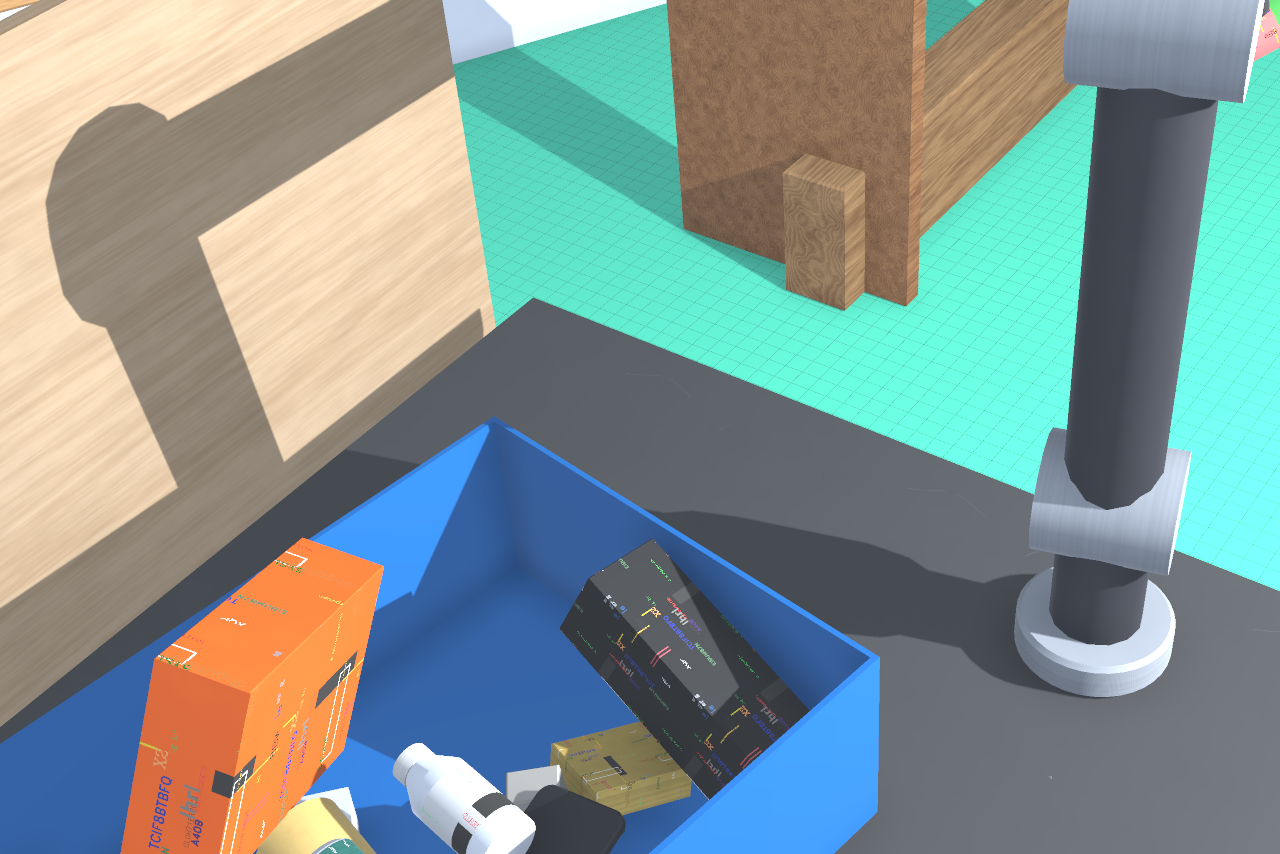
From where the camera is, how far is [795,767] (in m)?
1.18

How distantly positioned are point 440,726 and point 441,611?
0.378ft

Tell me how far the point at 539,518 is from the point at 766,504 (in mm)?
229

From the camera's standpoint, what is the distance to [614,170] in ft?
10.51

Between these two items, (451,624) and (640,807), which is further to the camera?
(451,624)

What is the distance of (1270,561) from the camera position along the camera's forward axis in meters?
2.33

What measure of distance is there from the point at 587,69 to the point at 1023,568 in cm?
222.0

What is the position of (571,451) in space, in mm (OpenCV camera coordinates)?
(-64, 23, 1647)

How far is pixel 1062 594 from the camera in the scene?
4.460ft

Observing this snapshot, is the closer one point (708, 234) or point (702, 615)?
point (702, 615)

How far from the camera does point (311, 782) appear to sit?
49.40 inches

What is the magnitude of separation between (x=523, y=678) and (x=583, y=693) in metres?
0.05

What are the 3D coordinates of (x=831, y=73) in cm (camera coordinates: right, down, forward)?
(28.8, -53.1, 263.7)

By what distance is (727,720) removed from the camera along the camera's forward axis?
123.1 cm

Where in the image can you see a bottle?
(462, 804)

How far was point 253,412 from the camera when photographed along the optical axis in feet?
5.46

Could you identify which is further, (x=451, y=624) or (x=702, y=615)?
(x=451, y=624)

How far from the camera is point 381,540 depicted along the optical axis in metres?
1.39
